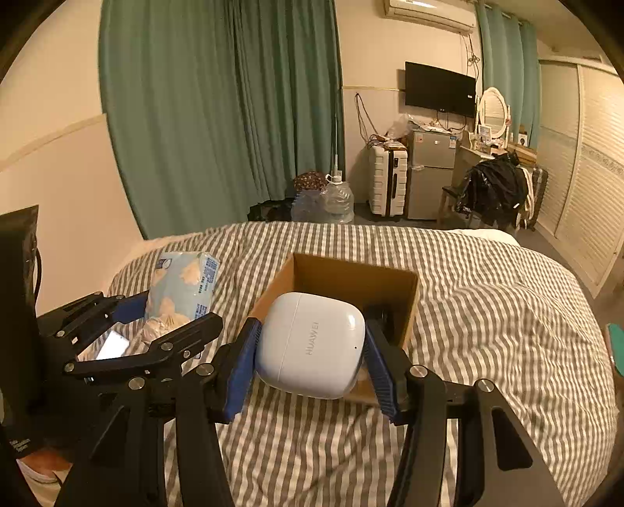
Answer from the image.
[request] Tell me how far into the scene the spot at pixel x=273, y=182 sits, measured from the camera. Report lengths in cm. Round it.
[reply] That's 236 centimeters.
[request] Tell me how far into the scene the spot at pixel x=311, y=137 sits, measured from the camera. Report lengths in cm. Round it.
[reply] That's 215 centimeters.
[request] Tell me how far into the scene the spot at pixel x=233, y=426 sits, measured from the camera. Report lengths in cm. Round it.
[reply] That's 29 centimeters.
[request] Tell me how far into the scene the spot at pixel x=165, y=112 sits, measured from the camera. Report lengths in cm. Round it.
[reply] That's 90 centimeters.
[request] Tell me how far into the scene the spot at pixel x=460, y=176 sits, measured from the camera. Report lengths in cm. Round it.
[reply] That's 180 centimeters.
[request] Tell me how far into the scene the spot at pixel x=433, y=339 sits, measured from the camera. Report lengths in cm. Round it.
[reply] That's 34 centimeters.
